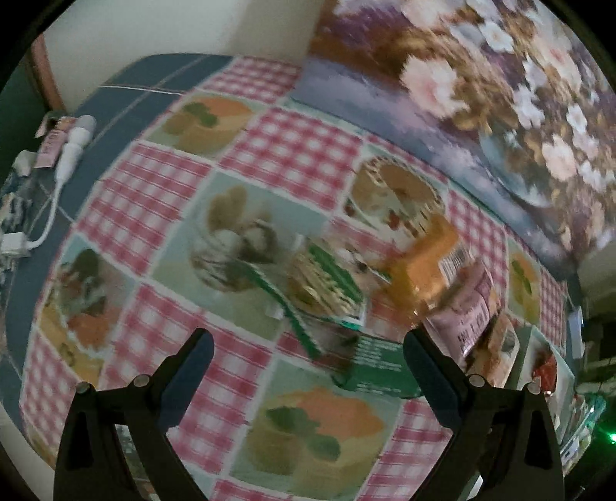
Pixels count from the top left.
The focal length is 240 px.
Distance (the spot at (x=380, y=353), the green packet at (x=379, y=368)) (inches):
0.4
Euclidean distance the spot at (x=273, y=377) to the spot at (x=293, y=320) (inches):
2.4
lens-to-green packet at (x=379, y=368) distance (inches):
5.8
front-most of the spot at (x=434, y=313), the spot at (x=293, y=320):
spot at (x=293, y=320)
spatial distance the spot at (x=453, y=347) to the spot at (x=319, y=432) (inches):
5.1
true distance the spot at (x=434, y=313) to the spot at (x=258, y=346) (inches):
5.5
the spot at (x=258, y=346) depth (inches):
6.4
